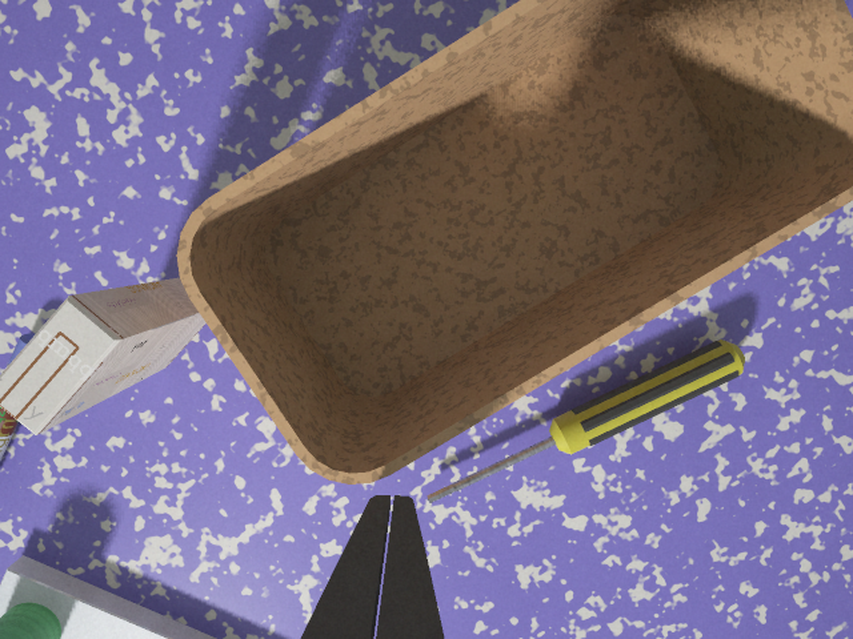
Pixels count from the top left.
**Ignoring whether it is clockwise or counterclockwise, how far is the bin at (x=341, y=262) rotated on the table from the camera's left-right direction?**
31 deg

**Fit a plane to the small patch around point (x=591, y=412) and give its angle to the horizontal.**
53 deg

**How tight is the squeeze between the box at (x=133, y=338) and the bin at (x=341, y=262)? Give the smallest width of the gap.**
1.7 cm

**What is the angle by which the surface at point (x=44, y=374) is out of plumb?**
90 deg

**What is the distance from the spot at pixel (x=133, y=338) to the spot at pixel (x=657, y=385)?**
15.8 cm

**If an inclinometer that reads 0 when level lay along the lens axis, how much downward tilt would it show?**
82 deg

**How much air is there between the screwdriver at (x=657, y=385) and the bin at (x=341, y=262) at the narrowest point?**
3.4 cm

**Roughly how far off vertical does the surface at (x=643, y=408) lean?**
83 deg

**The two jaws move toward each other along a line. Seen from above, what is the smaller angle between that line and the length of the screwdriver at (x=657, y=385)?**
27 deg

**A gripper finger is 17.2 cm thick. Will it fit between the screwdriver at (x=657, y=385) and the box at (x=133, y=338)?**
no

